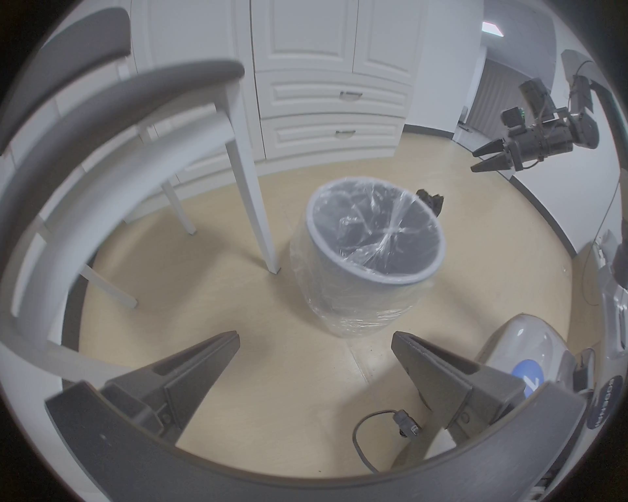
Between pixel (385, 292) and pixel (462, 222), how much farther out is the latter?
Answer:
40.2 centimeters
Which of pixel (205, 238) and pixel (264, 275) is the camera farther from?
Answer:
pixel (205, 238)
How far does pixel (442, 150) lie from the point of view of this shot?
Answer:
118.6 centimeters
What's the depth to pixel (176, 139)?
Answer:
11.3 centimeters
